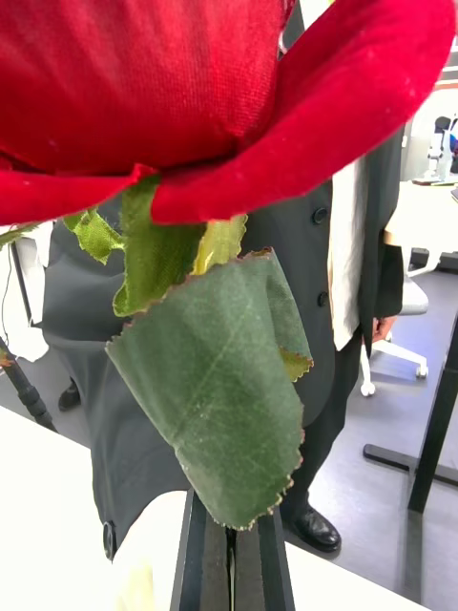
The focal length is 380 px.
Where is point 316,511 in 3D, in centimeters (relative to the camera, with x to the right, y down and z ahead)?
(31.3, 69.5, 126.4)

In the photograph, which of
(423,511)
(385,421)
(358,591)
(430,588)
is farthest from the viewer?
(385,421)

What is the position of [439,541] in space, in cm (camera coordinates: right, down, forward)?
(69.4, 75.9, 119.7)

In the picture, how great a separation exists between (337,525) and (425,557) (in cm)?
26.6

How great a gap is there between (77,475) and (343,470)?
1221 millimetres

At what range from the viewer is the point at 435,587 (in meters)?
1.077

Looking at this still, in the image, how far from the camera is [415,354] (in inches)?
80.51

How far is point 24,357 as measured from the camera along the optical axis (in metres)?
2.153

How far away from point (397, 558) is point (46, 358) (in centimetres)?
192.9

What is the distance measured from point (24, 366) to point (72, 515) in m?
1.878

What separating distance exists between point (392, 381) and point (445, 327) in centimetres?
80.6

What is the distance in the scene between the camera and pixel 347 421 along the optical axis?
1722 mm

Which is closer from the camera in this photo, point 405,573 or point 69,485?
point 69,485

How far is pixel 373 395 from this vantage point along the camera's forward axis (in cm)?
189.9

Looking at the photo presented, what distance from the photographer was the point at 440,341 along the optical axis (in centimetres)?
235.2

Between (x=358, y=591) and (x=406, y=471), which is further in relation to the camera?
(x=406, y=471)

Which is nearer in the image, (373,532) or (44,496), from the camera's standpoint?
(44,496)

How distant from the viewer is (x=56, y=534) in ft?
1.484

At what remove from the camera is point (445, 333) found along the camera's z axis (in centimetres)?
243.9

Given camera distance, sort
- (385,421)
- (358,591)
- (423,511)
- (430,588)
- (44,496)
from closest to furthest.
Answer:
(358,591) < (44,496) < (430,588) < (423,511) < (385,421)

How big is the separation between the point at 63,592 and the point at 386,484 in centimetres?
132.6

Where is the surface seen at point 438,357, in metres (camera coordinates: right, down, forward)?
(1.255, 0.298, 2.182)

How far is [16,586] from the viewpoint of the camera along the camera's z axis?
39.8cm
